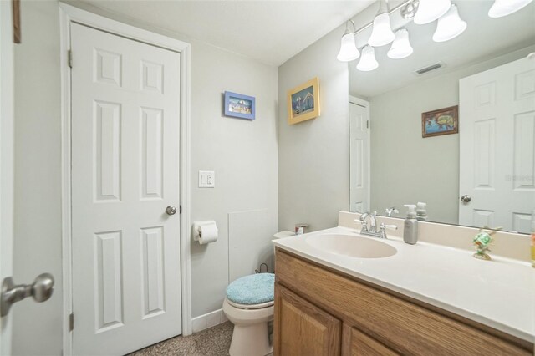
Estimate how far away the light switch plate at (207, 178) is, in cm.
166.5
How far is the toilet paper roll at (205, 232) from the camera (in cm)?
156.2
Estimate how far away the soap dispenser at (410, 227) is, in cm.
102.6
